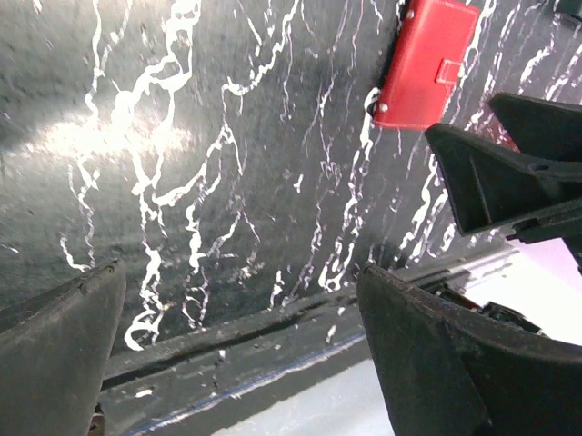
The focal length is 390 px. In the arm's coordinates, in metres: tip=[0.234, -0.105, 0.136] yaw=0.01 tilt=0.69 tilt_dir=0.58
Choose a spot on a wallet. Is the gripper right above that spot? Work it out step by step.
Wallet: at (441, 20)
Where the gripper would land: (125, 167)
Offset right in the image ~ 0.269 m
Offset up in the image ~ 0.073 m
Image right, in the arm's axes = (cos(yaw), sin(yaw)) = (cos(0.01), sin(0.01)) = (1.000, 0.010)
Image up, in the arm's axes = (-sin(yaw), cos(yaw)) = (-0.010, 1.000)
Move = offset right * image right + offset up * image up = 0.269 * (1.000, 0.010) + 0.073 * (-0.010, 1.000) = (0.268, 0.076) m
Target = tip + move = (0.234, -0.105) + (0.268, 0.076) = (0.502, -0.029) m
Distance to move = sqrt(0.268**2 + 0.076**2) = 0.279 m
Lined up (within 0.02 m)? 0.279 >= 0.02, so no
